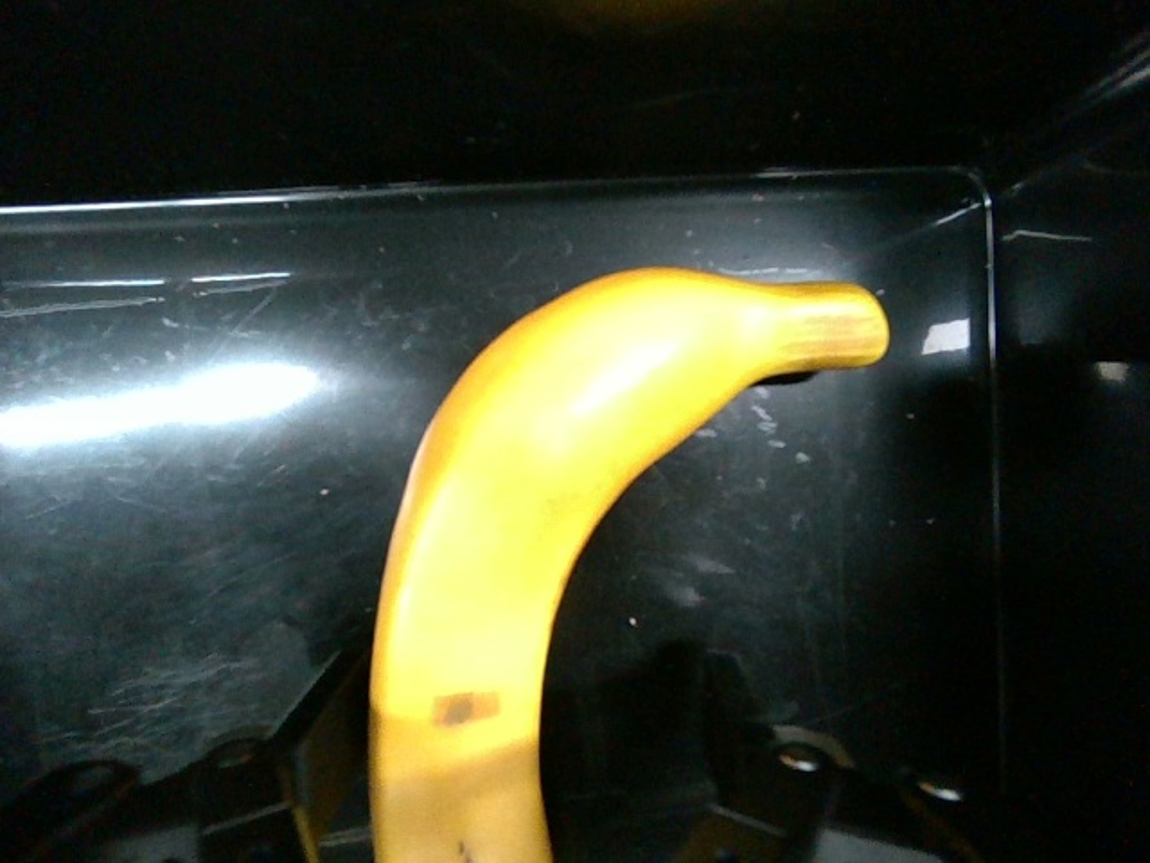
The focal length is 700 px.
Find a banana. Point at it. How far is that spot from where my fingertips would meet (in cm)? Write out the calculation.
Where the fingertips would meet: pixel (537, 702), depth ≈ 16.4 cm
Banana: pixel (588, 391), depth ≈ 12.4 cm
Forward = object depth - fingertip depth = 12.4 - 16.4 = -4.0 cm
Right of the fingertips ≈ 1.2 cm
Down from the fingertips ≈ -7.1 cm
Straight-line distance = sqrt(forward^2 + right^2 + down^2) = sqrt((-4.0)^2 + 1.2^2 + (-7.1)^2) = 8.2 cm
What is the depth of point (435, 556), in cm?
12.0
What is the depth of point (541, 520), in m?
0.126
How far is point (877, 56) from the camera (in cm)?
11.8
